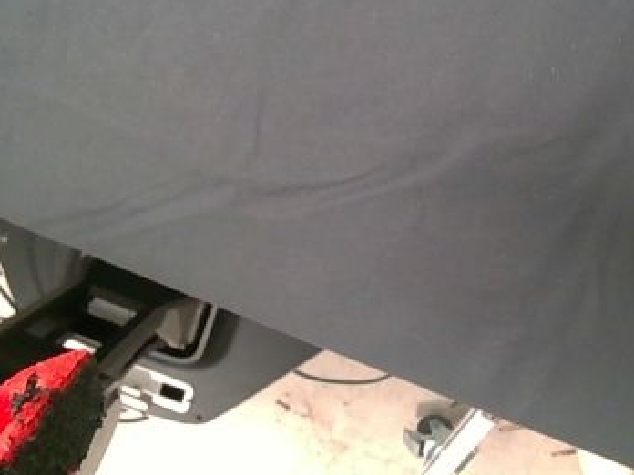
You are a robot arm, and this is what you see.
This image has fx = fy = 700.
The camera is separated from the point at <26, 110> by 33 cm.
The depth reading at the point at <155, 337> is 89 cm.
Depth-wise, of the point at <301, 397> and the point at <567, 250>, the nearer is the point at <567, 250>.
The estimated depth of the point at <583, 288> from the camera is 31 cm.
